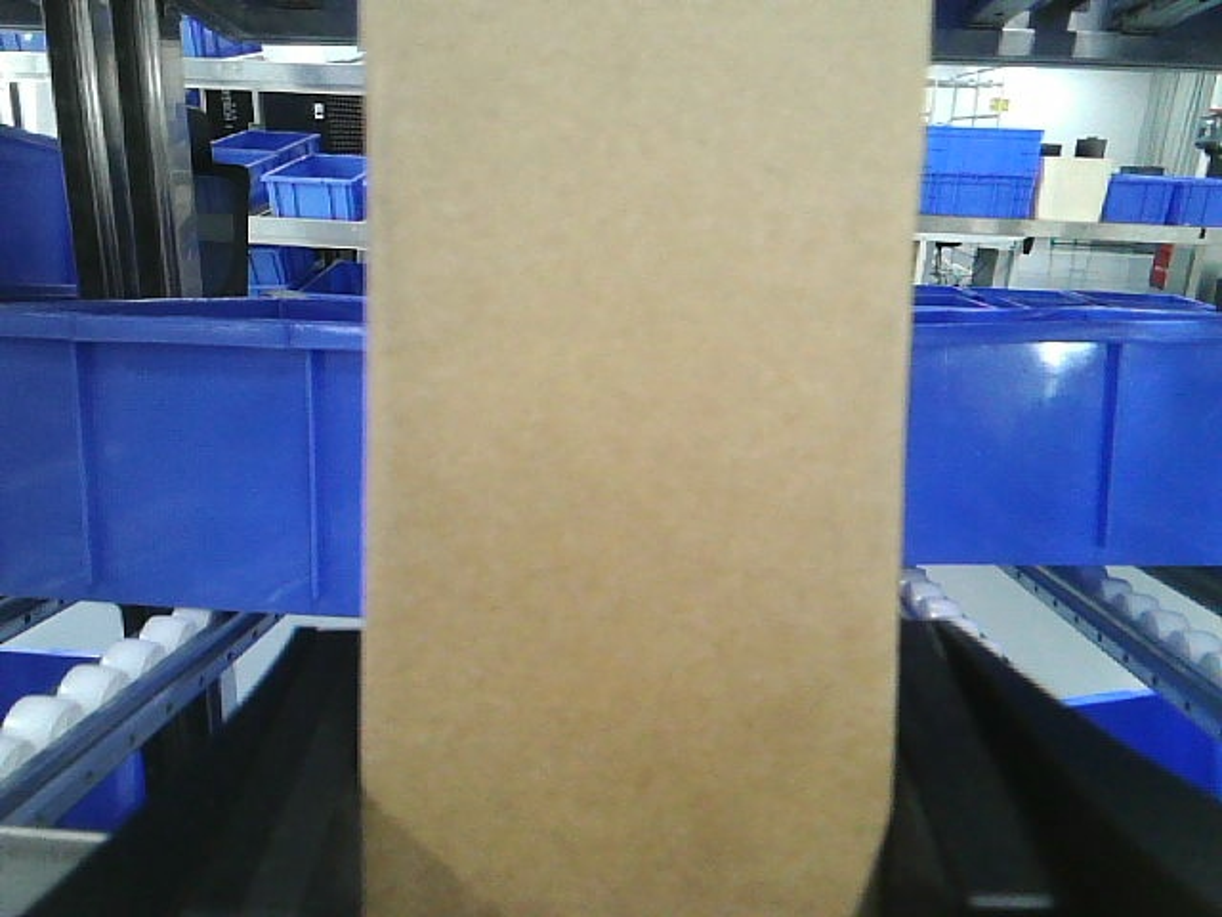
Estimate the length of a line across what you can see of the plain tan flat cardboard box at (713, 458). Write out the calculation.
Real span: about 4.8 cm
Endpoints: (367, 458), (904, 458)
Span in the image = 904 - 367 = 537 px
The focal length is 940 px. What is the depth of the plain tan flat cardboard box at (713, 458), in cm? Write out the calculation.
Depth = focal length * real span / span in the image = 940 * 4.8 / 537 = 8.4 cm
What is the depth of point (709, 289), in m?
0.083
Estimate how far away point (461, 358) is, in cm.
8.3
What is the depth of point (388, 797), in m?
0.086
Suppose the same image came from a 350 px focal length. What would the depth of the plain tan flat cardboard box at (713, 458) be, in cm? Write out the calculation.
Depth = focal length * real span / span in the image = 350 * 4.8 / 537 = 3.1 cm
